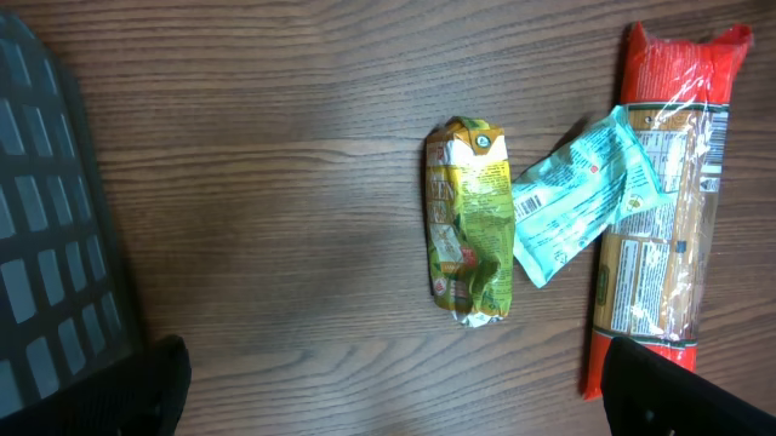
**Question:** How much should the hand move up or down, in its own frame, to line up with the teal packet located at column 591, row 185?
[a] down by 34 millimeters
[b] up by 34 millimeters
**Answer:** a

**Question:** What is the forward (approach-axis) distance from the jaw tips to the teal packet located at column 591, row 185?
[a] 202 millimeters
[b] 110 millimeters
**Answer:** a

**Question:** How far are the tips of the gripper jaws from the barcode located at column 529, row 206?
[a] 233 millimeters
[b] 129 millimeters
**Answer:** a

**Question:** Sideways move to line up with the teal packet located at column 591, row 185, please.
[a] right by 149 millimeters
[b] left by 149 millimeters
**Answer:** a

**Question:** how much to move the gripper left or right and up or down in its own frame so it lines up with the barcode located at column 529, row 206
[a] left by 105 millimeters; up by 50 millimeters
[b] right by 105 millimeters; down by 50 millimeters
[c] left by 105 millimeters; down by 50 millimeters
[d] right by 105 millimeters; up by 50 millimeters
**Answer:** b

